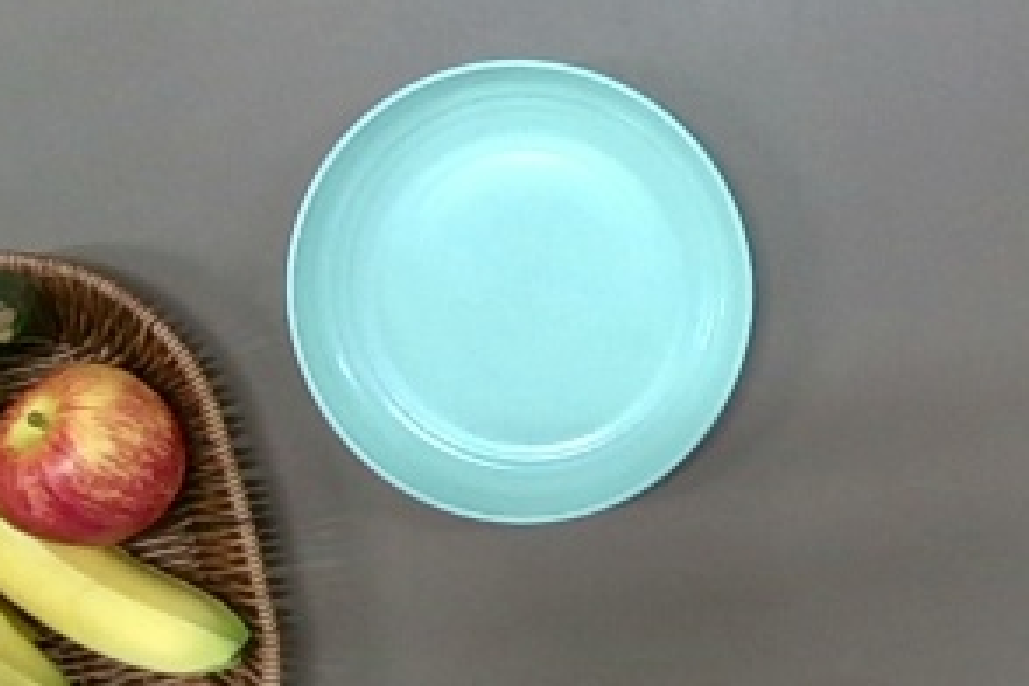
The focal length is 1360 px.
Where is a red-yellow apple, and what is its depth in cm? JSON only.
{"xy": [89, 453], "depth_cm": 54.7}
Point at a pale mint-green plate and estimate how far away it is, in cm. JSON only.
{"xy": [516, 264], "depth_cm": 59.3}
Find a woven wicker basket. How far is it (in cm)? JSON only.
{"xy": [89, 316], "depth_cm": 58.8}
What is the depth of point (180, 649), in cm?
57.7
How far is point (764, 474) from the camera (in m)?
0.599
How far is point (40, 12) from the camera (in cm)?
60.2
